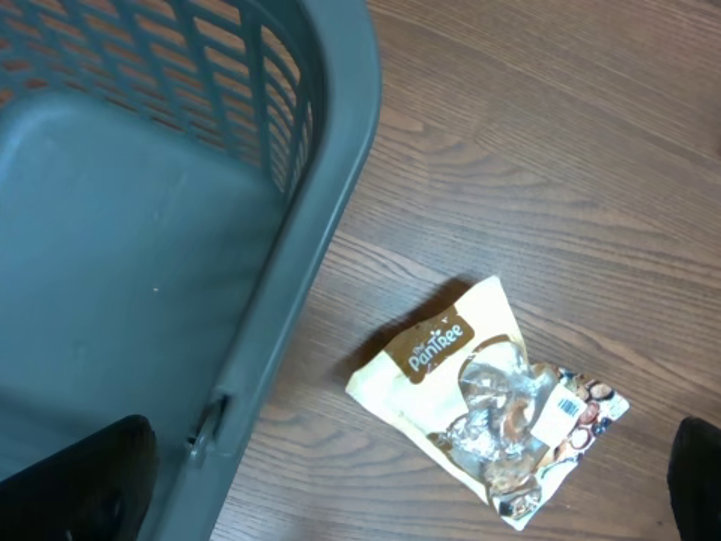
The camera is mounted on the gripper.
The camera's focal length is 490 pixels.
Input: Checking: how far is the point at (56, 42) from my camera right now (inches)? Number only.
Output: 12.1
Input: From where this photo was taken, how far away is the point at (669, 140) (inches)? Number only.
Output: 18.3
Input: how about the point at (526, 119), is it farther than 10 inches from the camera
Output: Yep.
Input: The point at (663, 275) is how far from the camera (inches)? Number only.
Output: 18.0
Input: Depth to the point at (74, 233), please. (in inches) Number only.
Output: 16.2
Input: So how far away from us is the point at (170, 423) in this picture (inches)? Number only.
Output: 16.0
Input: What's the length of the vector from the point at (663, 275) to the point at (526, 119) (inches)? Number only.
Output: 8.1
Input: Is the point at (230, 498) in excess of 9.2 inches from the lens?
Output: Yep.
